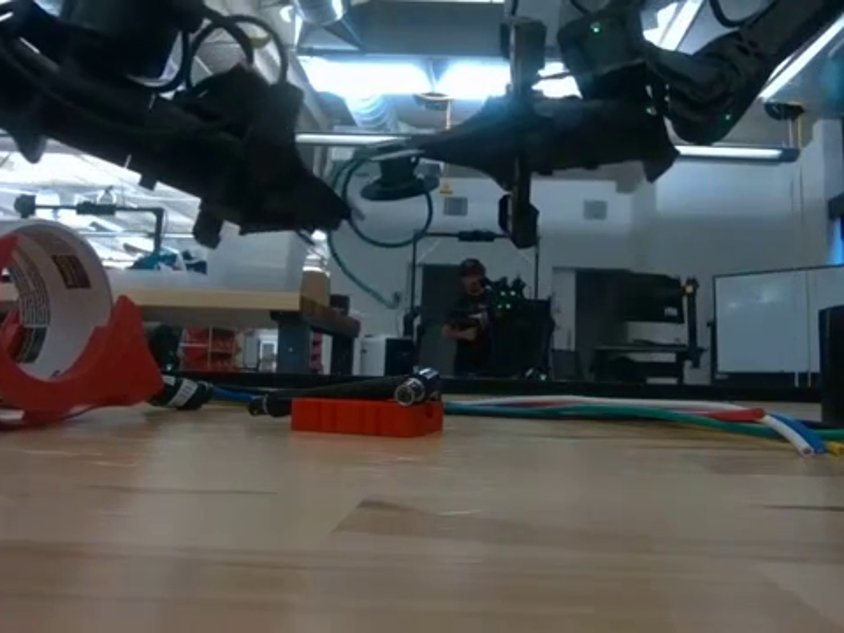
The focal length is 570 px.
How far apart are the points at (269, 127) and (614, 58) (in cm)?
29.6
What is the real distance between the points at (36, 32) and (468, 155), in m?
0.292
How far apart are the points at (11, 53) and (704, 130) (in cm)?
49.8
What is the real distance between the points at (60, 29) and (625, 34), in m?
0.423
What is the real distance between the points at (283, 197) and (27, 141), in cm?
15.4
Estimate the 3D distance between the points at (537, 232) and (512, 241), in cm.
2.9
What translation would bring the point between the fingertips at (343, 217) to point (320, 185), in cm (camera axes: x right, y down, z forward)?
-1.1, -2.0, -2.9
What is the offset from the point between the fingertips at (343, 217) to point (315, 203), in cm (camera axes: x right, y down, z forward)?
-1.3, -0.5, -3.5
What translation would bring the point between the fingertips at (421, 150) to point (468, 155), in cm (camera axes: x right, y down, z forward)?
3.8, 0.6, -0.5
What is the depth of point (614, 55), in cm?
49.0
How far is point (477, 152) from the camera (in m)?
0.471
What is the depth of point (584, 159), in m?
0.482
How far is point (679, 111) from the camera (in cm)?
46.8
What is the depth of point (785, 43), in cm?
45.3
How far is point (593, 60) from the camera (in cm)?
49.5
